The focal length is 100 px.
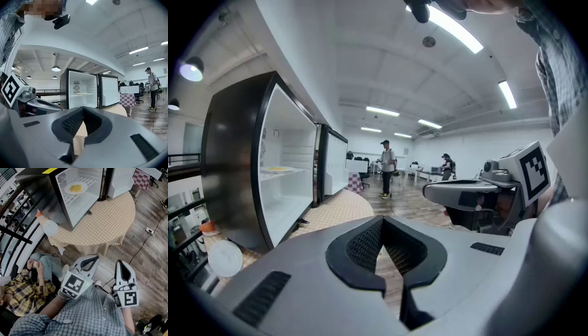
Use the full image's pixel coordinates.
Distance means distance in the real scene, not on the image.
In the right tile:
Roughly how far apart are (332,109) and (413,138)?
4759 millimetres

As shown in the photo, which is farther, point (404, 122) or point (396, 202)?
point (404, 122)

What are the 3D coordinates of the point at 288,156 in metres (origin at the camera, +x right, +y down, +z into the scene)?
(-0.508, -0.055, 0.432)

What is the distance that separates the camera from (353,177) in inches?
73.04

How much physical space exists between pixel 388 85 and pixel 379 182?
367.9 centimetres

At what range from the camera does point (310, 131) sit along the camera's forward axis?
18.17 inches

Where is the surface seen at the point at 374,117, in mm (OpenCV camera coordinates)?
(-296, -2388, 4503)

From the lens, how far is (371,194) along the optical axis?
283.9 centimetres

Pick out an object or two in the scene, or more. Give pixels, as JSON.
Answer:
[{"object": "plate", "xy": [277, 169]}]

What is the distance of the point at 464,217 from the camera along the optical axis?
0.118m

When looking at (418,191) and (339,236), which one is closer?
(339,236)

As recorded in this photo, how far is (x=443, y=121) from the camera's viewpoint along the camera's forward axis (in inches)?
173.98

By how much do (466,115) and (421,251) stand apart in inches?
214.28

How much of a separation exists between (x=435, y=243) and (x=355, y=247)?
5.5 centimetres

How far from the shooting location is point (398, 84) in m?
2.621

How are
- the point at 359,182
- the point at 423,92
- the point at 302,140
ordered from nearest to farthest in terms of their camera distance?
the point at 302,140 < the point at 359,182 < the point at 423,92

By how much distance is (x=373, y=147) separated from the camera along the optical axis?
5863mm

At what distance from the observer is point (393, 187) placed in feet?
12.453
